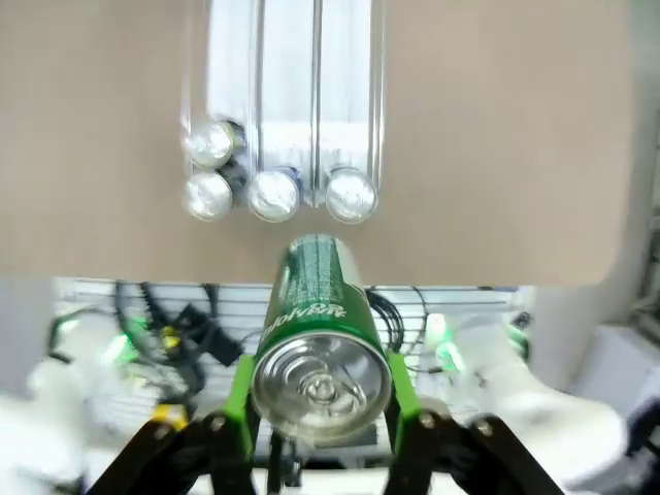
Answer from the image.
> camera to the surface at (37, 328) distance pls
About 150.2 cm.
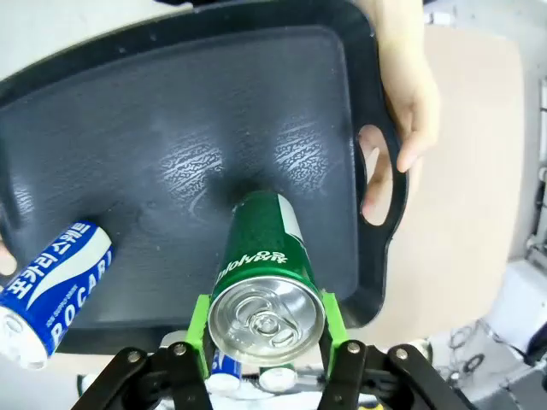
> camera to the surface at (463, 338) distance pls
About 185.1 cm.
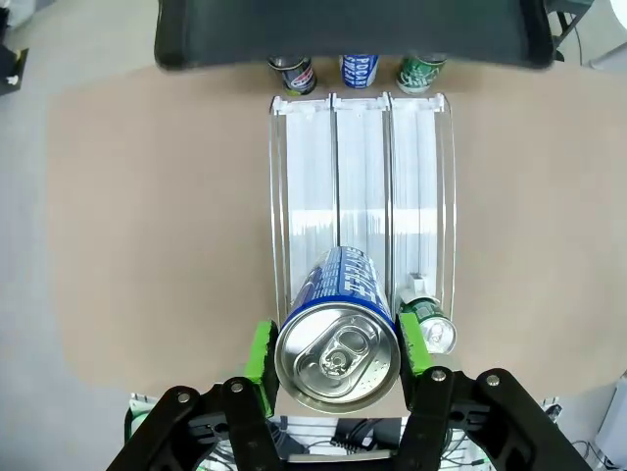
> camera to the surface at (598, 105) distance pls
About 43.8 cm.
